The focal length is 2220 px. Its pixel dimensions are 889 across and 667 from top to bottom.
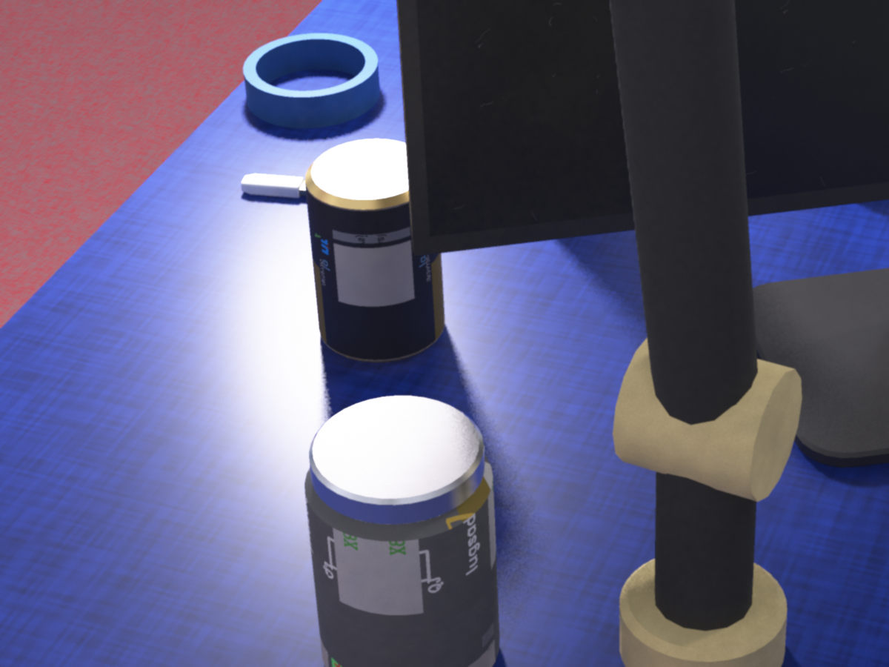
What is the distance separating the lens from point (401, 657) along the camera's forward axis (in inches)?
40.11

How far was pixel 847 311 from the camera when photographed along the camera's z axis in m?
1.28

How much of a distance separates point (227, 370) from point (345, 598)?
29.5 centimetres

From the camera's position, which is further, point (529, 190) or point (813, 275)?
point (813, 275)

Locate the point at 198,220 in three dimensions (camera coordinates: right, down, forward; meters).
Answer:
(-0.156, -0.072, 1.412)

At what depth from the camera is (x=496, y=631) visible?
3.459 ft

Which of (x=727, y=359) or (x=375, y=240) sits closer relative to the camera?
(x=727, y=359)

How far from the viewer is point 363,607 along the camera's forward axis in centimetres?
100.6

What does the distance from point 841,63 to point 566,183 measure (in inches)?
5.99

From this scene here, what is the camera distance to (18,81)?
2.96 m

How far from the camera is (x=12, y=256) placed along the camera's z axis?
2601mm

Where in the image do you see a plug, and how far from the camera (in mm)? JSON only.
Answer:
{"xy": [273, 185], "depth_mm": 1426}

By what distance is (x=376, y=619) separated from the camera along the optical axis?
1.01 meters

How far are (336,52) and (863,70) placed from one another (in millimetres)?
522

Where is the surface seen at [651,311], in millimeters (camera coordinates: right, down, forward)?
(86, -9, 923)

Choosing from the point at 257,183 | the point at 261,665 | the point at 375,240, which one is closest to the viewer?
the point at 261,665

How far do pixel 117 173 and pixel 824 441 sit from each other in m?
1.70

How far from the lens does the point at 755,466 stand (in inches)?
37.57
